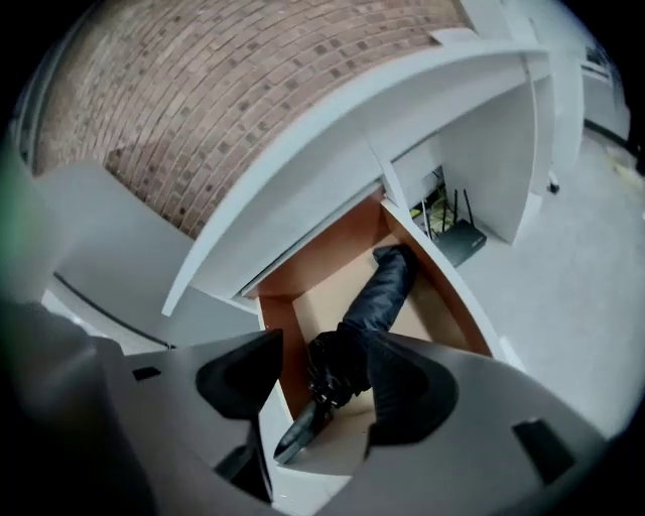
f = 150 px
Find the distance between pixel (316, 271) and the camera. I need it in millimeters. roughly 303 mm
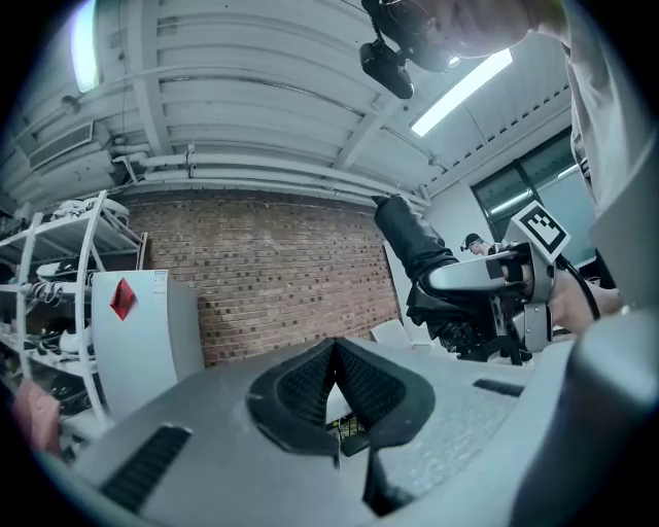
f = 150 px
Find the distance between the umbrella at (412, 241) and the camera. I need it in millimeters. roughly 203 mm
